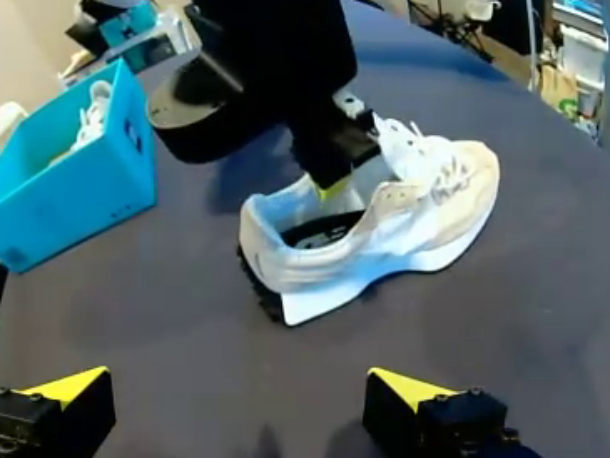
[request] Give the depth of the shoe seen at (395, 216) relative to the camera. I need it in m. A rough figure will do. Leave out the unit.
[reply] 0.28
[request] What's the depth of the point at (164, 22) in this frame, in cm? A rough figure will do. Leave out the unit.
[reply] 162
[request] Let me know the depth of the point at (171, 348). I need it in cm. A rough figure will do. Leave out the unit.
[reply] 33
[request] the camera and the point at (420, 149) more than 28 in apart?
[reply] nope
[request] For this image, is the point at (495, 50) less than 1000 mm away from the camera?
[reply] nope
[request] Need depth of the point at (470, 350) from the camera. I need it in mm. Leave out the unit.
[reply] 278
